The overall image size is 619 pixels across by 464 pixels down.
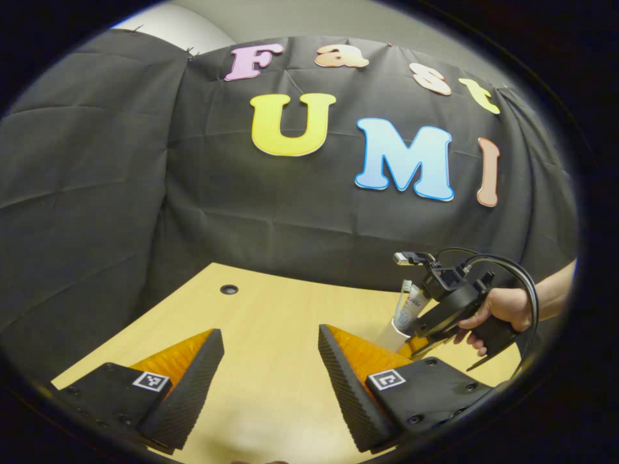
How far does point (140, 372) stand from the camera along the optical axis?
0.051 m

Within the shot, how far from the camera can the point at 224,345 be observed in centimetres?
37.5

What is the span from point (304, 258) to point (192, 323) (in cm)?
50.9

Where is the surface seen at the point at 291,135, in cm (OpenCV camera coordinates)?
(-5.6, -45.2, 76.2)

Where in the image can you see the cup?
(393, 335)

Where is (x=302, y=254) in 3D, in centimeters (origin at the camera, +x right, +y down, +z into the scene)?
(-2.6, 10.4, 82.2)

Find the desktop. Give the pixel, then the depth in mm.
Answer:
(258, 322), 489 mm

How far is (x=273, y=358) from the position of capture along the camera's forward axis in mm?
371

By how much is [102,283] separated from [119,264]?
0.472ft

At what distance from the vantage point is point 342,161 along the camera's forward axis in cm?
74.0

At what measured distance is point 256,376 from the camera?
1.016 feet

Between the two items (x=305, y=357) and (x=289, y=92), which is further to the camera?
(x=289, y=92)

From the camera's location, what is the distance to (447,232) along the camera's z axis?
2.347 feet

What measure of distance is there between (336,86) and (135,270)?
1.396 metres

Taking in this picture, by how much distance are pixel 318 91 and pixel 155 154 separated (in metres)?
0.864

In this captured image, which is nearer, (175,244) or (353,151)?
(353,151)

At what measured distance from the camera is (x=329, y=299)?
662 millimetres

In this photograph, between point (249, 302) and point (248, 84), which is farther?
point (248, 84)

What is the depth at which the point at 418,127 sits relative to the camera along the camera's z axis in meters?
0.671
